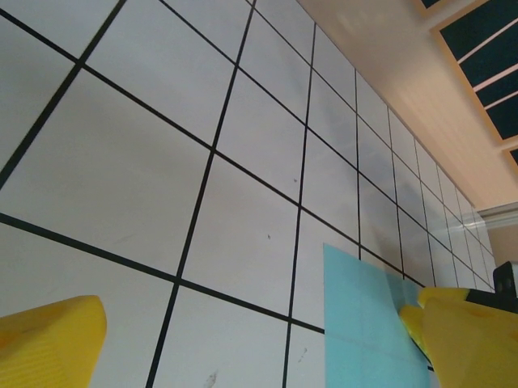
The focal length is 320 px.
The side of the gripper that the blue sheet located at [371, 352] is on is the right.
